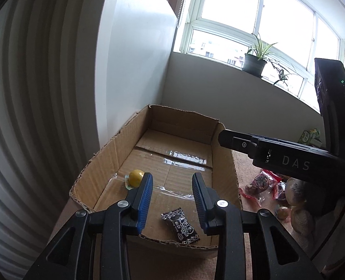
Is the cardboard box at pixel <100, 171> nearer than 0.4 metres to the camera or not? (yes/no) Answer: yes
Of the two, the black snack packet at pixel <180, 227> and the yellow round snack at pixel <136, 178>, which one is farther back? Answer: the yellow round snack
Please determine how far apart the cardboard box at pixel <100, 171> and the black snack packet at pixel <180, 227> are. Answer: approximately 0.118 metres
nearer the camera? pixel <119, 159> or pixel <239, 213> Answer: pixel <239, 213>
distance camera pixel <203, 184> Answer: approximately 0.102 metres
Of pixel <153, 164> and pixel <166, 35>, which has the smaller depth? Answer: pixel <153, 164>
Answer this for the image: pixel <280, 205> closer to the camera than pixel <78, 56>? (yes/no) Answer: no
